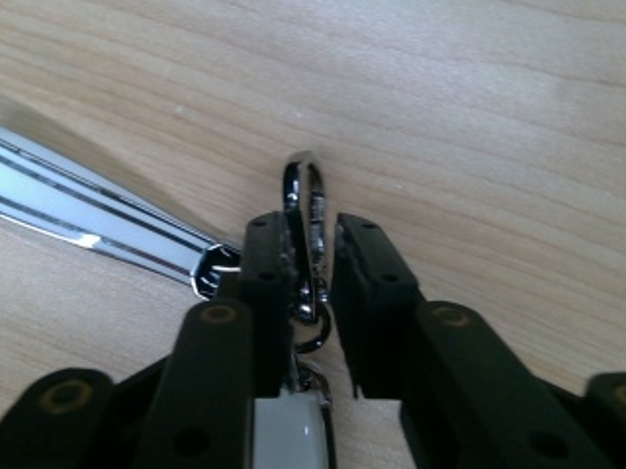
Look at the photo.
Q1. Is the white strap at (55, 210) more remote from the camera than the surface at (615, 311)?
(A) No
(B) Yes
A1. A

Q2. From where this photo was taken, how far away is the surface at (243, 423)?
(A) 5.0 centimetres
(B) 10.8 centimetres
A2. A

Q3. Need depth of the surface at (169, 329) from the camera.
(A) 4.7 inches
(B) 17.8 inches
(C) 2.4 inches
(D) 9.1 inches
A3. A

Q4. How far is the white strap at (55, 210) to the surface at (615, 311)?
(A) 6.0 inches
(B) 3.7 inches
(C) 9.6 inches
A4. A

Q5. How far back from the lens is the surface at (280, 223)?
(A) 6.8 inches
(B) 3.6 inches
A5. B

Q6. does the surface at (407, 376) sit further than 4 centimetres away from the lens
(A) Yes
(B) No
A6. A

